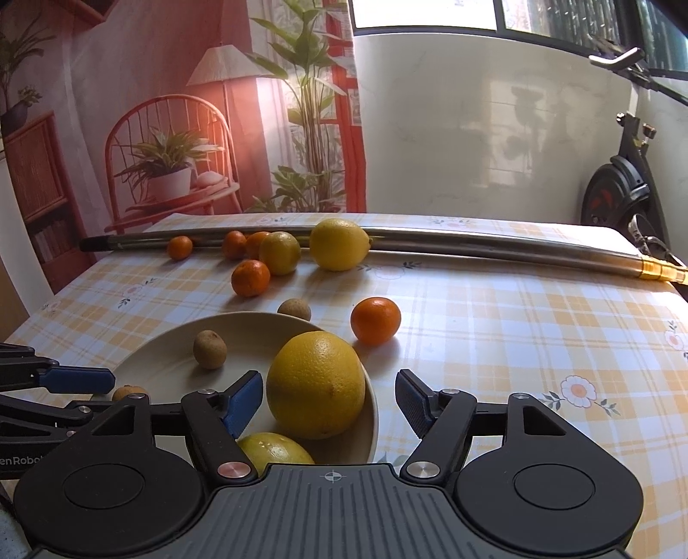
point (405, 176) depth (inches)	52.2
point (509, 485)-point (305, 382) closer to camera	point (509, 485)
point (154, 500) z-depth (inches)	1.7
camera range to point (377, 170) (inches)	52.6
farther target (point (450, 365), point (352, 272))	point (352, 272)
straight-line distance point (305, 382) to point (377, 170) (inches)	53.3
